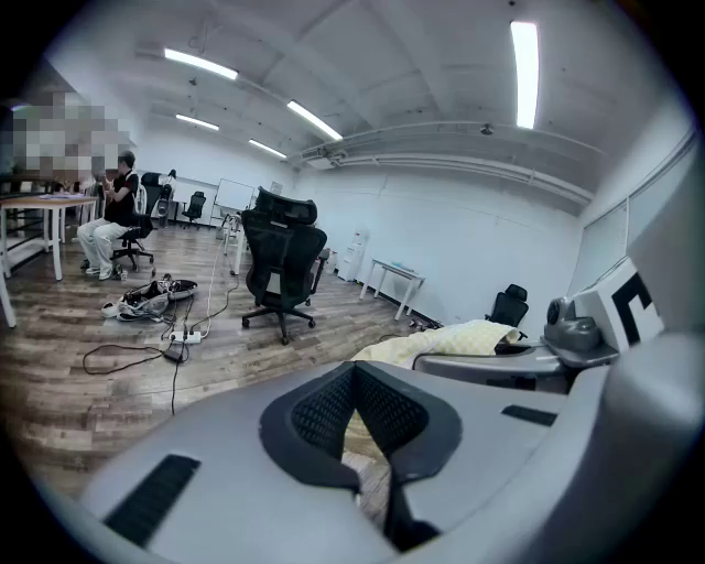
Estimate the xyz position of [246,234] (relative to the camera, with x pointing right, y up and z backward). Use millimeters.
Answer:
(-626, 285, -883)

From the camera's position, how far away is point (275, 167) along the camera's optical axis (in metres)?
4.87

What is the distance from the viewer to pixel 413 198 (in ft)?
9.77

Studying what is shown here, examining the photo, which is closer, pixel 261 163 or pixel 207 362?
pixel 207 362

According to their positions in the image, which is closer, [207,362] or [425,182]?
[207,362]

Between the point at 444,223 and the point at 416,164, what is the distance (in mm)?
1191

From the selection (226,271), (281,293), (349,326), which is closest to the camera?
(281,293)

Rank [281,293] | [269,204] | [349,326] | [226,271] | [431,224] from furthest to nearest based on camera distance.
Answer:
[431,224]
[226,271]
[349,326]
[281,293]
[269,204]

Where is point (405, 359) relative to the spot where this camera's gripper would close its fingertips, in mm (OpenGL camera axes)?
(42, -17, -28)

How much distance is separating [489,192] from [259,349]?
12.253 ft

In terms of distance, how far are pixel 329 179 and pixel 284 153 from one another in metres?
1.90

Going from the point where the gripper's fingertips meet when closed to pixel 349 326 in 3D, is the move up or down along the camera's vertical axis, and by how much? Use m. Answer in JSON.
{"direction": "down", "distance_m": 0.445}

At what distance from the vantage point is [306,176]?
17.285 ft

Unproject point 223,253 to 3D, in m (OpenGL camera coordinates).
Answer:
(-2.426, 0.528, -2.695)

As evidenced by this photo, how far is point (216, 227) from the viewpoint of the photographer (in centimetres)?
456.8

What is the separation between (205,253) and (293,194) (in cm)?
440.3

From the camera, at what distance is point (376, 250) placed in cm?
348.6

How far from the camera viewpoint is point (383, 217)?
338.4 cm

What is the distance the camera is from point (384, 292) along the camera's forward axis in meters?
3.33

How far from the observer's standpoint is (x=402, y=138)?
278.0cm

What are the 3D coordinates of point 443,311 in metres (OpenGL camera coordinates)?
(1.576, -0.505, -2.598)

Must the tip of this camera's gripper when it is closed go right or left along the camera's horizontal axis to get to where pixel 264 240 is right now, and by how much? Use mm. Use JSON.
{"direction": "left", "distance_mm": 513}

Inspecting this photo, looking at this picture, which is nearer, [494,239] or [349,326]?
[349,326]

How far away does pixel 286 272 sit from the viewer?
3.514 feet

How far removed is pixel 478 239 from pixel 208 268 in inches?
161.69

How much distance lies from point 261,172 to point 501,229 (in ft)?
21.75

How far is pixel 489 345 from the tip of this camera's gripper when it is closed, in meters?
0.11
